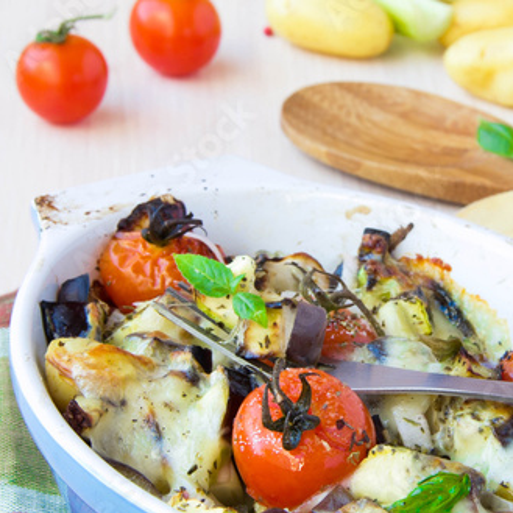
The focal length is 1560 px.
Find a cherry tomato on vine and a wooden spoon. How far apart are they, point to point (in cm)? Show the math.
Cherry tomato on vine: pixel (315, 437), depth ~ 41.3 cm
Wooden spoon: pixel (415, 144), depth ~ 62.1 cm
Offset in the image plane ~ 11.5 cm
Depth offset = 62.1 - 41.3 = 20.8 cm
Distance = sqrt(offset in the image plane**2 + depth offset**2) = sqrt(11.5**2 + 20.8**2) = 23.8 cm
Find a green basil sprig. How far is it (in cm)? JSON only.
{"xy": [220, 286], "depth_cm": 44.0}
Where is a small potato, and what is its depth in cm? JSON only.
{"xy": [510, 64], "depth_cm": 64.8}
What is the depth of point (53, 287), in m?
0.451
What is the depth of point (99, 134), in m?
0.639
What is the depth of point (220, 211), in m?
0.488
